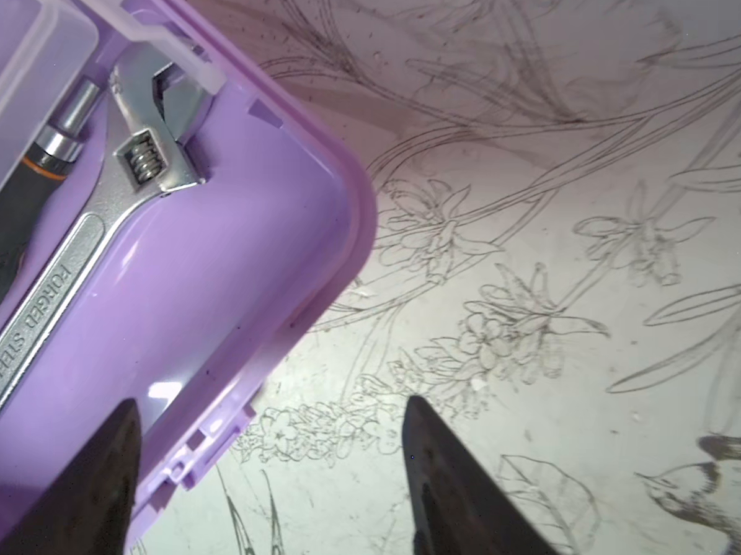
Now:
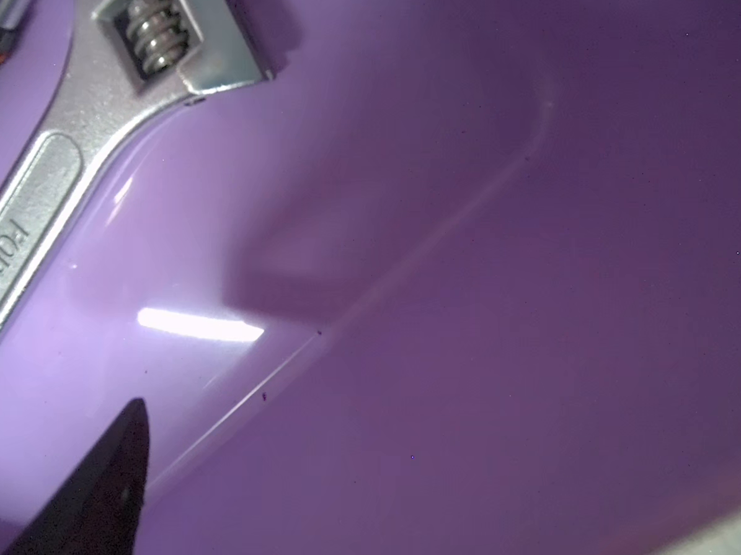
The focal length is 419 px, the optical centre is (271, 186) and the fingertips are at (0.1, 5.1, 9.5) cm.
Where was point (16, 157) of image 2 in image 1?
[67, 228]
